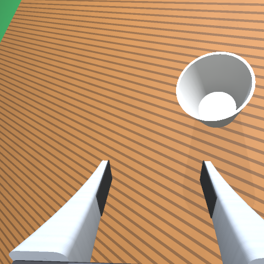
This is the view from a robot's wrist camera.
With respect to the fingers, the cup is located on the right.
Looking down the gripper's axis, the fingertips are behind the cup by one hundred ninety-six millimetres.
